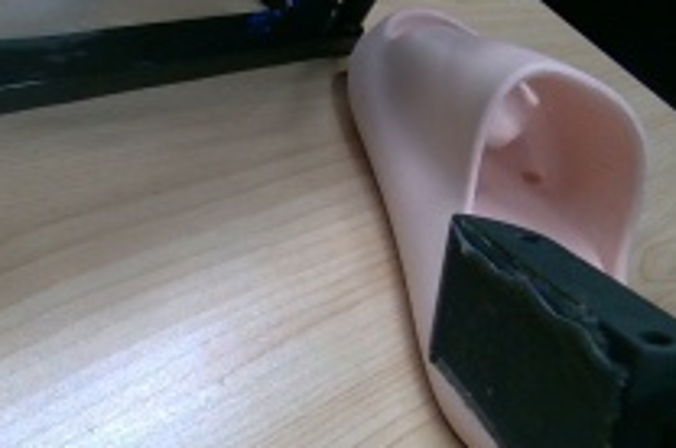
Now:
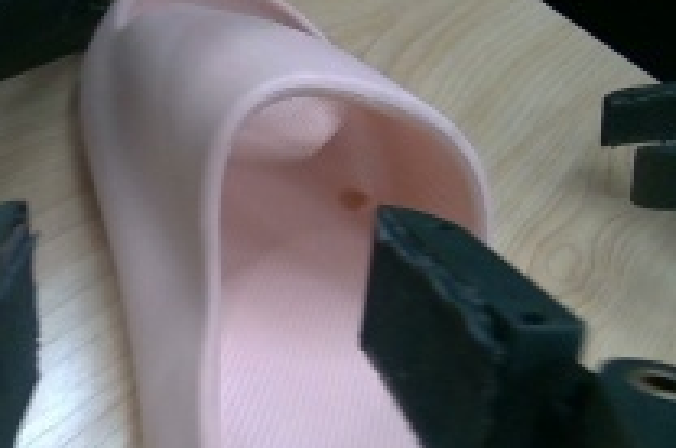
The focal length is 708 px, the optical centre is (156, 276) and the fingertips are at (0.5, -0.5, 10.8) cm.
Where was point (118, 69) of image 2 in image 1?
[392, 60]
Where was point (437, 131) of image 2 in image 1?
[621, 118]
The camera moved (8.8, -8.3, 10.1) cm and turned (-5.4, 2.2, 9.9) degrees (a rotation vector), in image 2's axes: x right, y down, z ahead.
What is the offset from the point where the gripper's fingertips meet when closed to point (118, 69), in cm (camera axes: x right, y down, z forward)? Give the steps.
In image 1: (392, 60)
Lens distortion: small
With the camera's turn undone = (392, 60) rotated by (5.4, -2.2, -9.9) degrees = (323, -49)
Parallax in x = 323 - 118 = 205 px
Pixels from centre = 323 - 156 = 167 px
Depth = (focal length · move right - pixels from centre · move ahead) / parallax = (708 · 8.8 - 167 · 10.1) / 205 = (6230.4 - 1686.7) / 205 = 4543.7 / 205 = 22.2 cm
Right of the camera = (x - centre x) · depth / focal length = (118 - 156) · 22.2 / 708 = -1.2 cm
Down from the camera = (y - centre y) · depth / focal length = (69 - 276) · 22.2 / 708 = -6.5 cm
From the fingertips = (right, down, depth) - fingertips = (-1.2, -6.5, 22.2) - (0.5, -0.5, 10.8) = (-1.7, -6.0, 11.4) cm
Between the fingers? no
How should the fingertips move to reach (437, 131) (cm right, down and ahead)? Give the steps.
In image 1: (621, 118)
Lens distortion: small
With the camera's turn undone = (621, 118) rotated by (5.4, -2.2, -9.9) degrees = (557, -26)
Parallax in y = -26 - 131 = -157 px
Pixels from centre = -26 - 276 = -302 px
Depth = (focal length · move down - pixels from centre · move ahead) / parallax = (708 · (-8.3) - (-302) · 10.1) / (-157) = (-5876.4 - (-3050.2)) / (-157) = -2826.2 / (-157) = 18.0 cm
Right of the camera = (x - centre x) · depth / focal length = (437 - 156) · 18.0 / 708 = 7.1 cm
Down from the camera = (y - centre y) · depth / focal length = (131 - 276) · 18.0 / 708 = -3.7 cm
From the fingertips = (right, down, depth) - fingertips = (7.1, -3.7, 18.0) - (0.5, -0.5, 10.8) = (6.6, -3.2, 7.2) cm
Between the fingers? no
